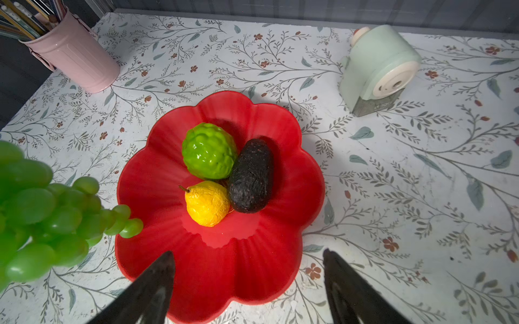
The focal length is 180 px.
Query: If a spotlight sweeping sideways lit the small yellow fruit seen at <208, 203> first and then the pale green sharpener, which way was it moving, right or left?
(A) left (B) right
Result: B
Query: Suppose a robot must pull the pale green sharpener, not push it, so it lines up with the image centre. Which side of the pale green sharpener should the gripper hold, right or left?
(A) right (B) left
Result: B
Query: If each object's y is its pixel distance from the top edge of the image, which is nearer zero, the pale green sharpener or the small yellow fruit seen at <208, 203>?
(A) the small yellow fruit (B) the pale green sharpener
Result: B
